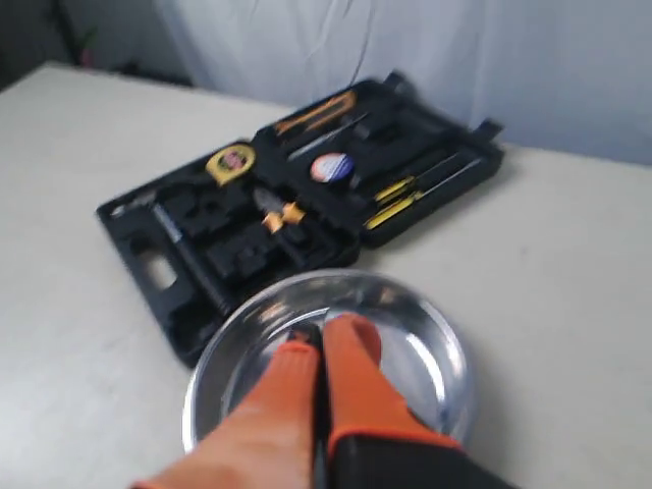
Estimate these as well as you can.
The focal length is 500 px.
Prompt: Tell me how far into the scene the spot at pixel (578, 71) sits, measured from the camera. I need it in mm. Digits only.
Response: 629

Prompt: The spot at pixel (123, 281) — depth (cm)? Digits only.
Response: 57.1

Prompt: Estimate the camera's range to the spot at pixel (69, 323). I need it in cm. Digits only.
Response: 53.7

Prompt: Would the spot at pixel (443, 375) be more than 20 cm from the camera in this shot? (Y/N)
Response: Y

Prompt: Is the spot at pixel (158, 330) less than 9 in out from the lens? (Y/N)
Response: N

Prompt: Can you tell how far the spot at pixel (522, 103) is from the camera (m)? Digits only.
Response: 0.693

